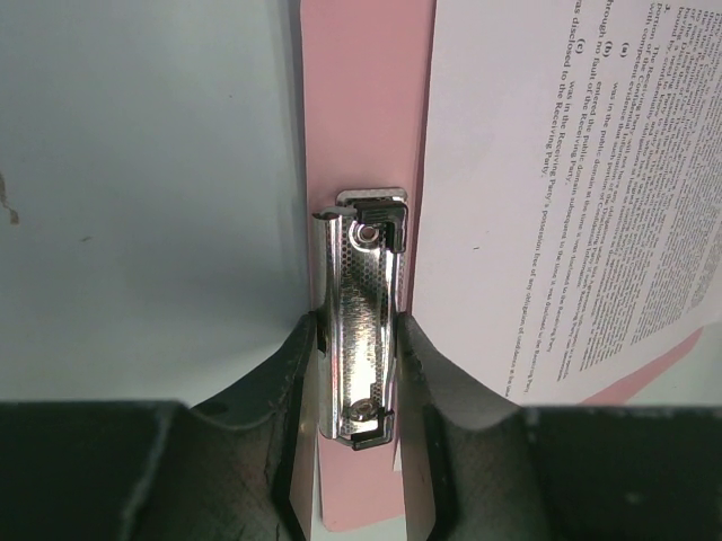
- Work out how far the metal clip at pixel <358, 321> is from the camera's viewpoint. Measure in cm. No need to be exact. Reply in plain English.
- Somewhere near 14 cm.
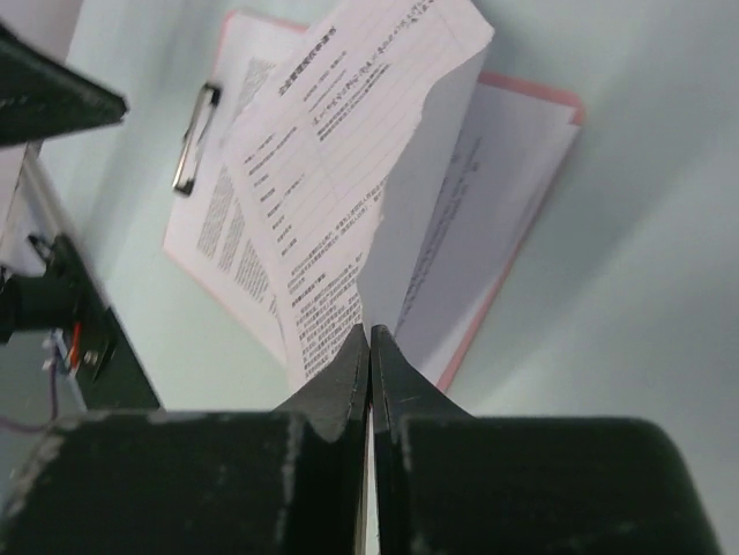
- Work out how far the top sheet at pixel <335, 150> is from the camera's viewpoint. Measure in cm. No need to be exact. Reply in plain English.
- Somewhere near 31 cm.
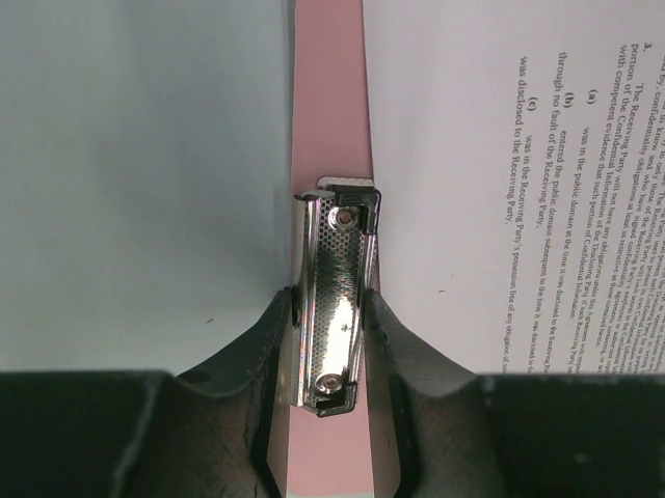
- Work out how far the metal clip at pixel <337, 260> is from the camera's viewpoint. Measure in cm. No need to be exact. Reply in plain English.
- Somewhere near 14 cm.
